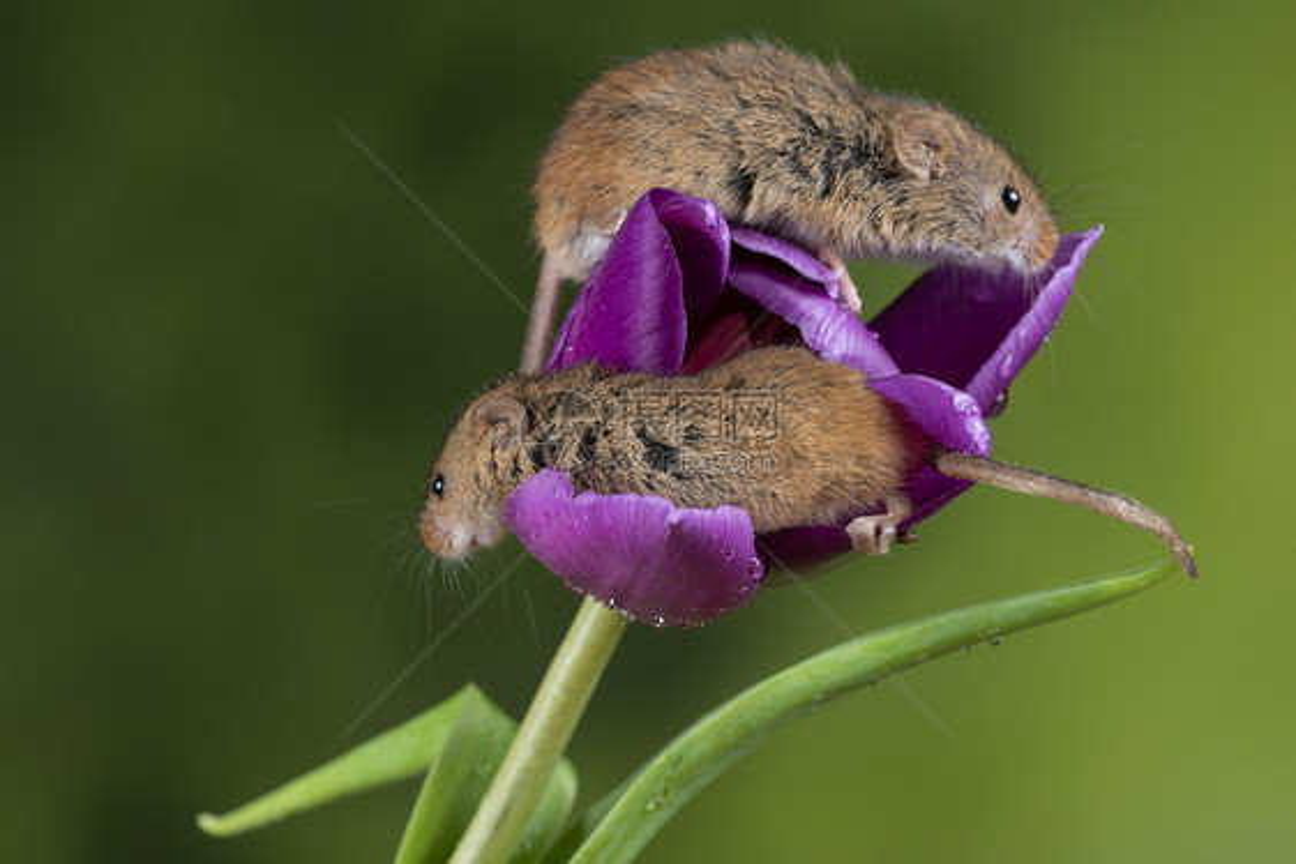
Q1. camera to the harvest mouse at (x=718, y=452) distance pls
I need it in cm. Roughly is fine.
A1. 28 cm.

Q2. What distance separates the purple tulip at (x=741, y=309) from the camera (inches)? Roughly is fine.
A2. 13 in.

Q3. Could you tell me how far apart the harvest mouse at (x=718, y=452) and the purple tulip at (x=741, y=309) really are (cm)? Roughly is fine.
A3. 5 cm.

